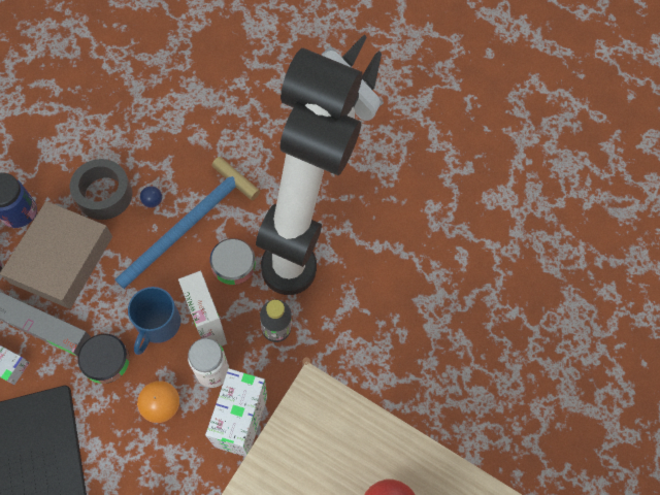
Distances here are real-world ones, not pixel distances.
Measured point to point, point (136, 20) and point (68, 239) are 1.8 feet apart.
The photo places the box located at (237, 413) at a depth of 3.7 feet.
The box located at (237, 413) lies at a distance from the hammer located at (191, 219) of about 1.4 feet.
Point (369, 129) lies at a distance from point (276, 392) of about 1.9 feet.
